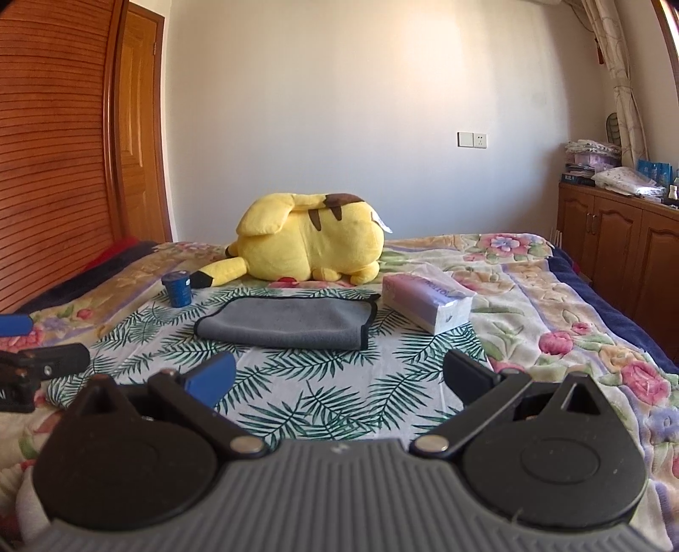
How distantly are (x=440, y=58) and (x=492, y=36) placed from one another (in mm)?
387

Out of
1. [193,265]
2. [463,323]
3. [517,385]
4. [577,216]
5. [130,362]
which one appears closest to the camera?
[517,385]

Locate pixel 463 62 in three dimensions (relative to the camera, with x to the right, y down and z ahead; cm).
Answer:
(67.9, -121.3, 136.2)

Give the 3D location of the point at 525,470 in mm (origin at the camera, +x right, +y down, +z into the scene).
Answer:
(34, 36, 43)

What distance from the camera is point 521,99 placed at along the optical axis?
1374 mm

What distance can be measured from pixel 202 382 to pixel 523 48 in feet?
6.979

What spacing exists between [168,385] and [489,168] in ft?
6.059

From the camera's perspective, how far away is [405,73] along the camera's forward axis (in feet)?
4.737

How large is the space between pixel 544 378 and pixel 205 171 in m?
2.017

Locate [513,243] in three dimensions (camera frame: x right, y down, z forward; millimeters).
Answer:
(571, -116, 934)

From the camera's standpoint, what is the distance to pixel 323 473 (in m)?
0.048

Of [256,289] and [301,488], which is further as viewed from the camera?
[256,289]

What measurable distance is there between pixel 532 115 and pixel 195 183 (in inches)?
83.76

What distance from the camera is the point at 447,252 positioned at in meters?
0.948

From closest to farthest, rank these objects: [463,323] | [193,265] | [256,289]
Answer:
[463,323] < [256,289] < [193,265]

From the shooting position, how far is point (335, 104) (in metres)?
1.561

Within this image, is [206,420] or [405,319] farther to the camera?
[405,319]

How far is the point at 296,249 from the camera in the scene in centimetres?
76.8

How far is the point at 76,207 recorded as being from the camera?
0.702 meters

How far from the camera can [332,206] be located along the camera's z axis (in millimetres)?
782

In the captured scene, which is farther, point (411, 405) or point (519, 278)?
point (519, 278)

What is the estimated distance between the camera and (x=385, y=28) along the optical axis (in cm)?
134.9

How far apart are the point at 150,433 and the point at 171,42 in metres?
2.474
